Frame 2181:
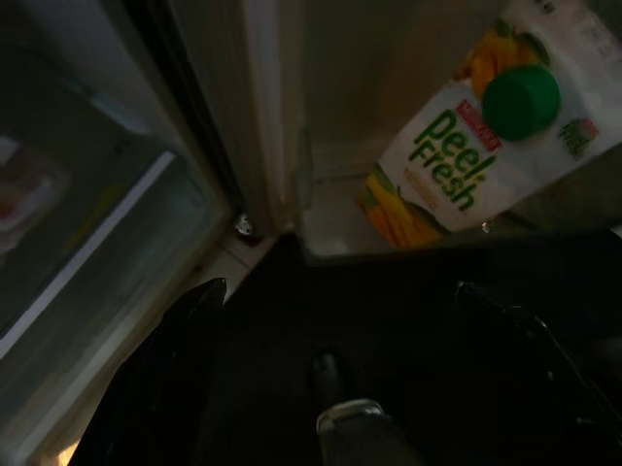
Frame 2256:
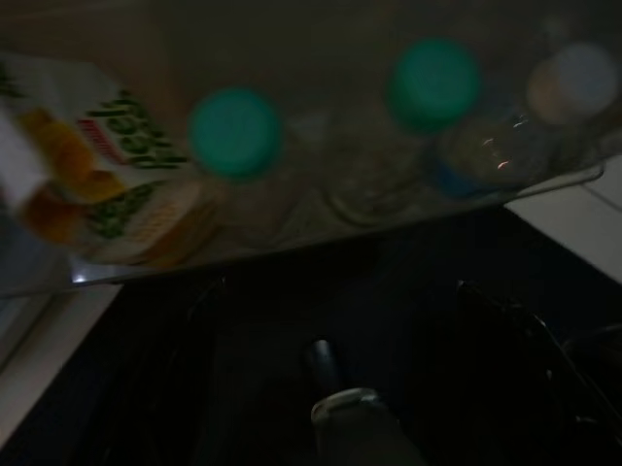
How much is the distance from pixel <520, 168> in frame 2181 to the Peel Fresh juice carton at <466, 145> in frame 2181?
25 mm.
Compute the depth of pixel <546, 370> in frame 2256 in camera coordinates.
73 mm.
